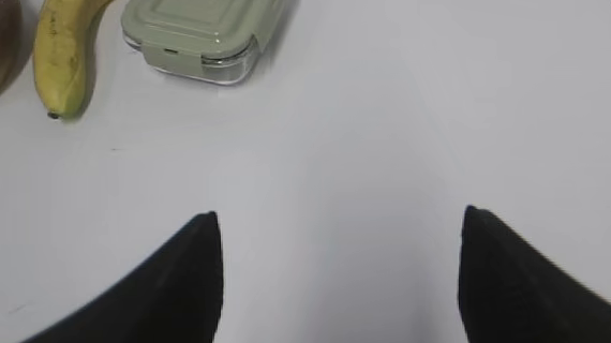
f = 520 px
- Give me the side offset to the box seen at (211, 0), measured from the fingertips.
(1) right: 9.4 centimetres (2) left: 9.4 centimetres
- 2
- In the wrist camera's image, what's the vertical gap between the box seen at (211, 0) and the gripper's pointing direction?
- Up: 0.1 centimetres
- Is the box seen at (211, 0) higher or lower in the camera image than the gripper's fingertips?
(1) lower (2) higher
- 2
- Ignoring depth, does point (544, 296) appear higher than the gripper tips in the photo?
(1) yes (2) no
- 2
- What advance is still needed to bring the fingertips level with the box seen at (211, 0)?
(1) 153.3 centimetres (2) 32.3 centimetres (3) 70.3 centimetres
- 2
